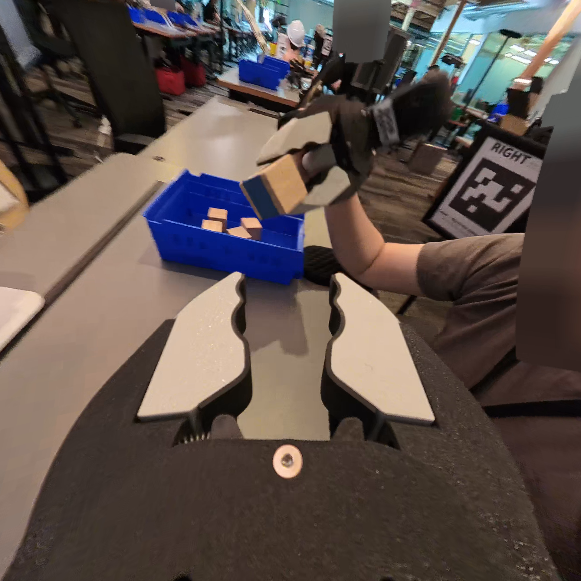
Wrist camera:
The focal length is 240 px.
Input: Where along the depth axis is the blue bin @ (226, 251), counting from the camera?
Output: 0.454 m
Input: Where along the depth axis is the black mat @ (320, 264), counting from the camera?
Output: 0.565 m
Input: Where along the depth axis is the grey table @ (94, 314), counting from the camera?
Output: 0.377 m
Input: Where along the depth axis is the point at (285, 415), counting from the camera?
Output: 0.342 m
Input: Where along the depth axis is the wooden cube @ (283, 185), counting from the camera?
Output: 0.211 m
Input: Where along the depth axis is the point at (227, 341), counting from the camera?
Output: 0.082 m
